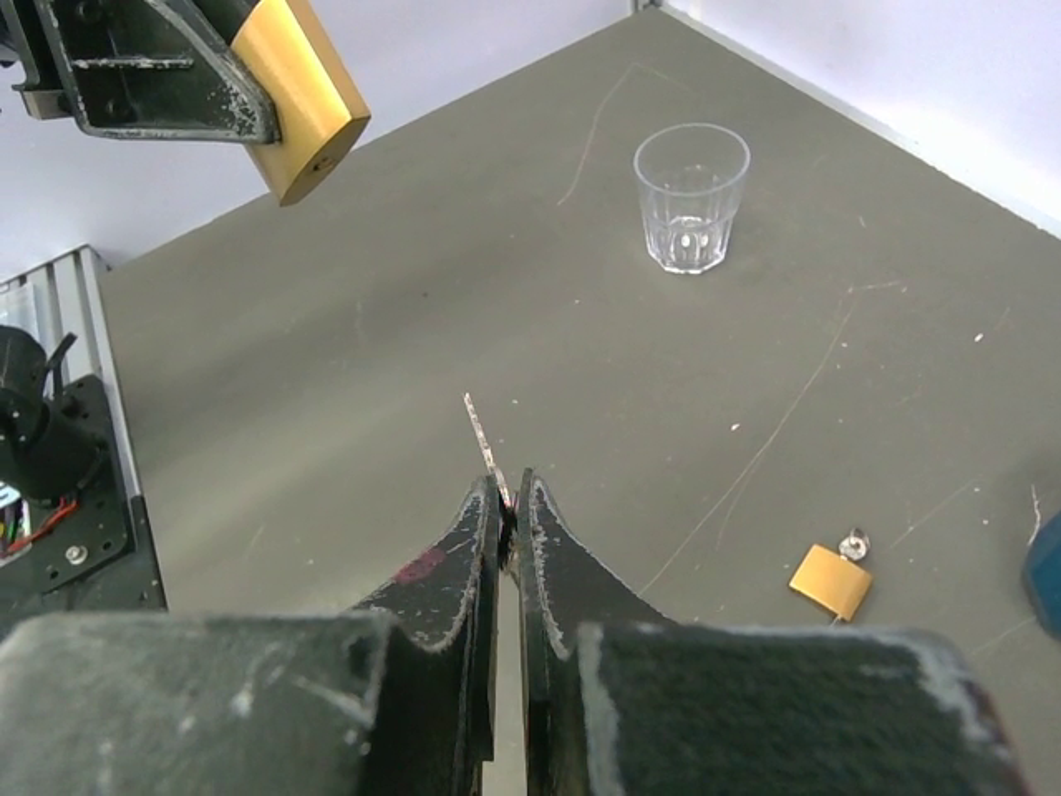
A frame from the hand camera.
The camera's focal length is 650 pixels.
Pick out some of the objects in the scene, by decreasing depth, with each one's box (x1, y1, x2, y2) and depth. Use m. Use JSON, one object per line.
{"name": "clear drinking glass", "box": [633, 123, 751, 275], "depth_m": 0.526}
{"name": "yellow padlock", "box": [789, 544, 872, 622], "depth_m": 0.376}
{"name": "dark blue object", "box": [1023, 514, 1061, 638], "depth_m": 0.337}
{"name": "yellow padlock", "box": [230, 0, 370, 206], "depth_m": 0.197}

